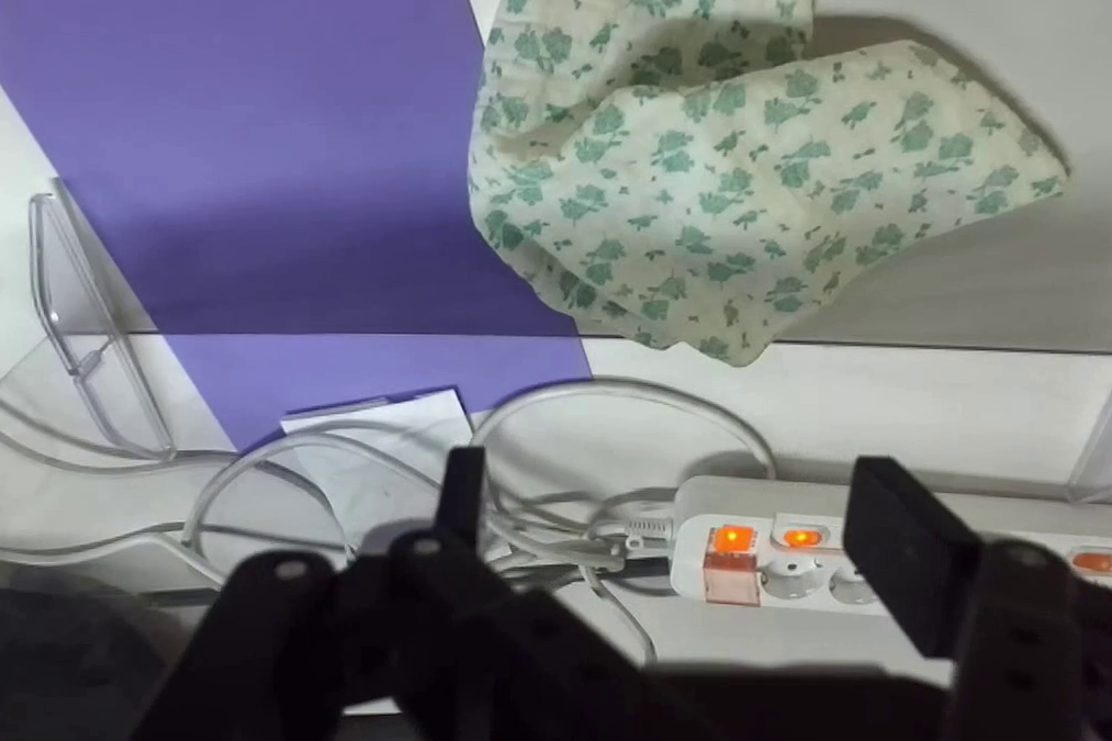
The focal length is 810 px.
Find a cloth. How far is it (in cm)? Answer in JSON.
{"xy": [750, 198], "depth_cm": 36.9}
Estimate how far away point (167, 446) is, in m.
0.57
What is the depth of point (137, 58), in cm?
41.1
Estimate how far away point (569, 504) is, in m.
0.55
